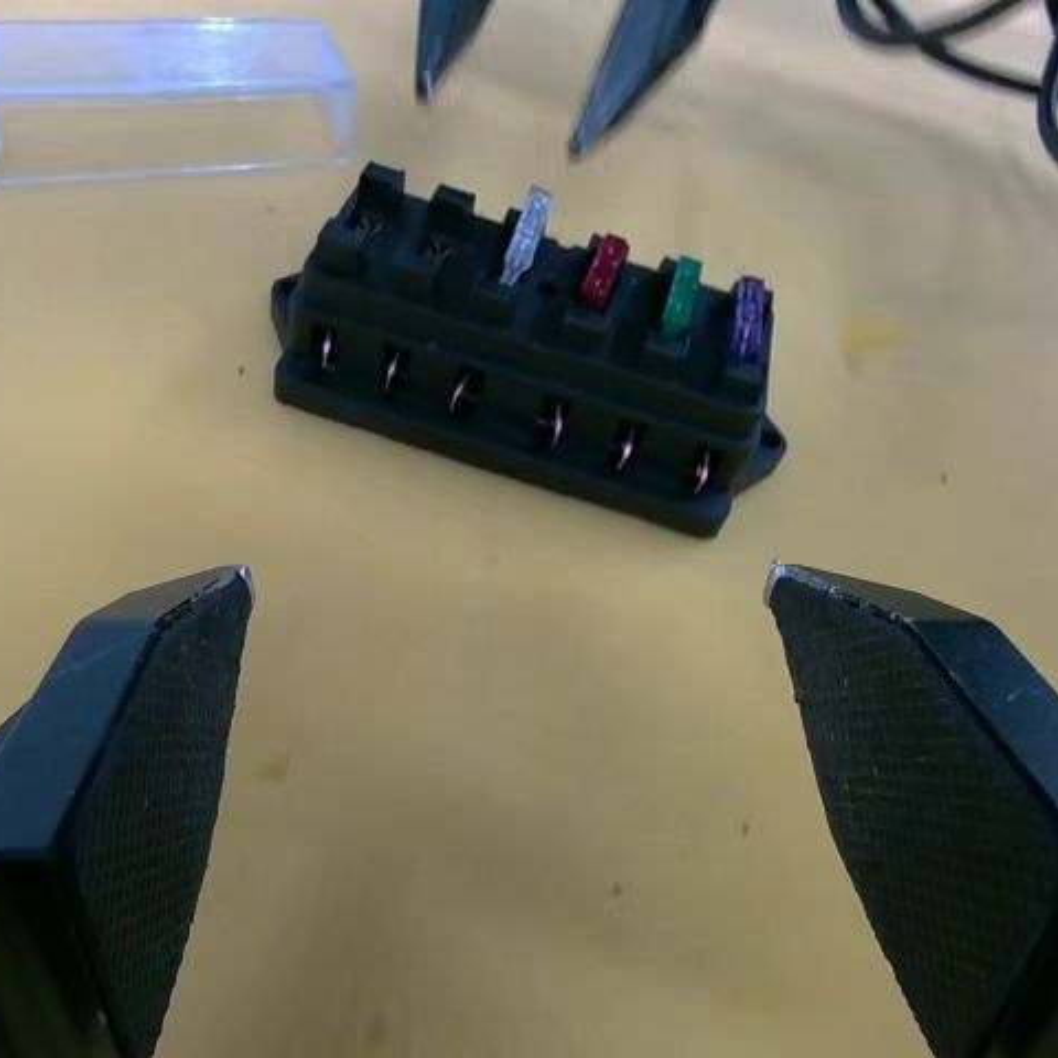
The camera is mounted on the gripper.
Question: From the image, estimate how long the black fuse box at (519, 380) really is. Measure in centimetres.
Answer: 9.8 cm

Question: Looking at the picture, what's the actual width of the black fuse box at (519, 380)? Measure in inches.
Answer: 2.0 in

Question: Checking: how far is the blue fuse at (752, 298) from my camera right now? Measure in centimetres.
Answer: 18.2 cm

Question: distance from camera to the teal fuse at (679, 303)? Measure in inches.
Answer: 6.9 in

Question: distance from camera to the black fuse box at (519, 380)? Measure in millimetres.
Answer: 175 mm

